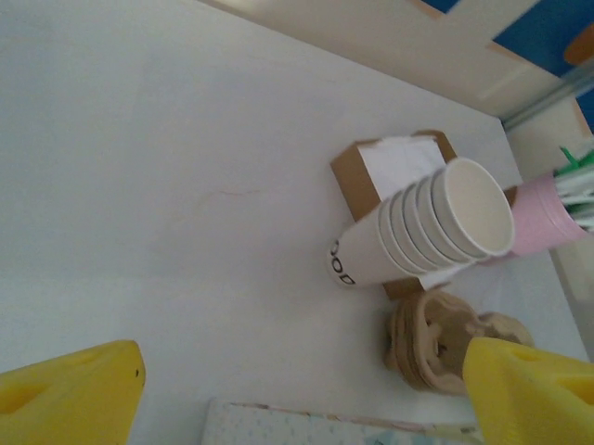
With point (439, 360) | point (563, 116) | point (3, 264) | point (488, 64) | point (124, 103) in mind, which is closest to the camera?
point (3, 264)

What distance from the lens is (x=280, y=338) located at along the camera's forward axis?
37.5 cm

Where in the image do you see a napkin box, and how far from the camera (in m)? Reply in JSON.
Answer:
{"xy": [388, 164], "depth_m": 0.495}

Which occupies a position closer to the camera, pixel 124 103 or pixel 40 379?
pixel 40 379

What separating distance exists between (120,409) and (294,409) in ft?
1.010

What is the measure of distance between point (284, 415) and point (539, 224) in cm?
46.1

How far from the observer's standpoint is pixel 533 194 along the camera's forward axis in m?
0.505

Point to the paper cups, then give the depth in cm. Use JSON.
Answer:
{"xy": [429, 229], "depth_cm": 30.4}

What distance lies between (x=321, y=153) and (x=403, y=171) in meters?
0.116

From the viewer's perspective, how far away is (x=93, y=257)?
0.315 meters

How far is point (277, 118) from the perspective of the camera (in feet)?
1.599

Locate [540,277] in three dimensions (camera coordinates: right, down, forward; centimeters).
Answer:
(45.7, 10.5, 67.9)

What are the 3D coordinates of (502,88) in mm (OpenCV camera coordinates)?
(445, -290, 784)

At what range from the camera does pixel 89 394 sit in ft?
0.237

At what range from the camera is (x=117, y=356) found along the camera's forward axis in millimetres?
82

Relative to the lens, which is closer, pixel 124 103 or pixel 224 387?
pixel 224 387

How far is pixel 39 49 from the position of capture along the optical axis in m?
0.358

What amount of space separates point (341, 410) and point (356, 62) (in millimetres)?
561

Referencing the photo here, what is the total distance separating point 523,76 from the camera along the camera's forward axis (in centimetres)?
75.4
